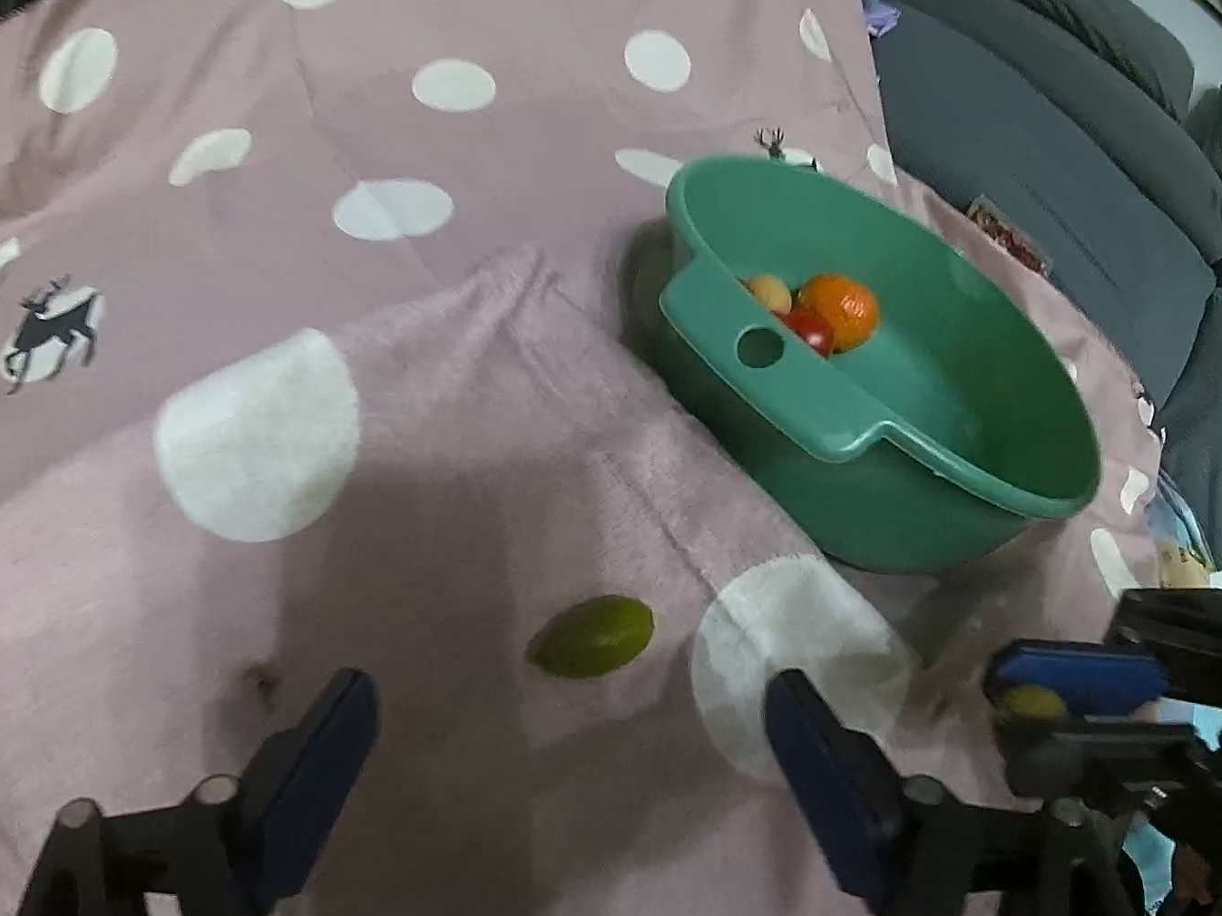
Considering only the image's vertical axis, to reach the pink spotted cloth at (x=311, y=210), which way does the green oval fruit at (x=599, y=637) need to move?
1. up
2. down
1
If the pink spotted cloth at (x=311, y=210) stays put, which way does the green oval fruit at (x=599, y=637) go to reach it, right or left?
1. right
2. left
2
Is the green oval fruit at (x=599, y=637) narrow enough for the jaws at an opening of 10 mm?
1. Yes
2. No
2
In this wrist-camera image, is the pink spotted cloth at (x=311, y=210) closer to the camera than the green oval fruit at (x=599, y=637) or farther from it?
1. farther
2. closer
1
